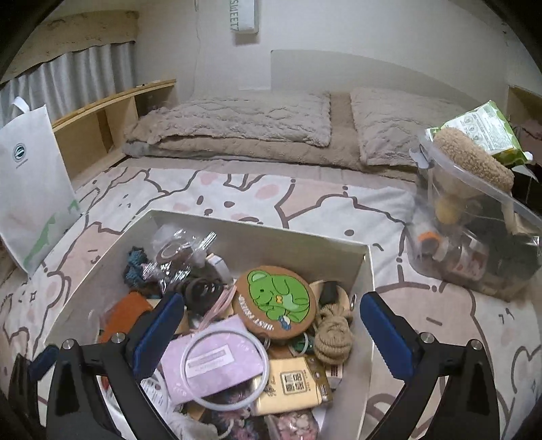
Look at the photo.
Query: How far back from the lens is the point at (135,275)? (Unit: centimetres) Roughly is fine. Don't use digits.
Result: Twenty-three centimetres.
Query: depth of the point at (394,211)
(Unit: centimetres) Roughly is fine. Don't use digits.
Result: Forty-two centimetres.
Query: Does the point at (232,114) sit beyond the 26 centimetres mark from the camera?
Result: Yes.
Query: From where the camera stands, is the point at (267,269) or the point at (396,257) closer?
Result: The point at (267,269).
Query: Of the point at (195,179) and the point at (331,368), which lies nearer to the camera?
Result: The point at (331,368).
